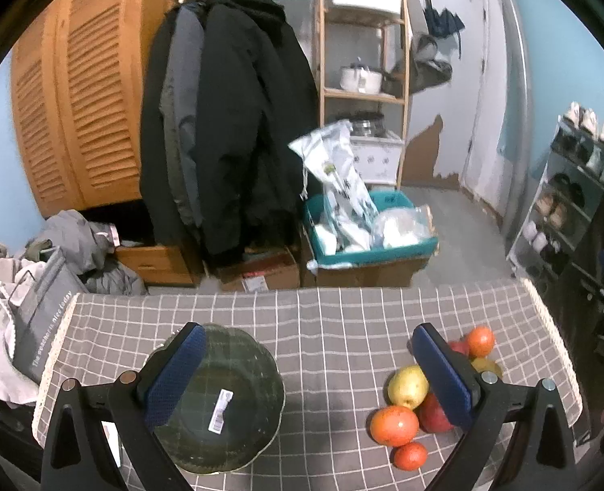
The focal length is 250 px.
What distance separates point column 512, row 184 from the camera? Report lengths in mm.
Answer: 1099
what's the real distance point column 469, row 251 to point column 323, row 138
Report lengths in mm.
Answer: 1076
Which of these two is further from the camera: point column 137, row 91, point column 282, row 233?
Answer: point column 282, row 233
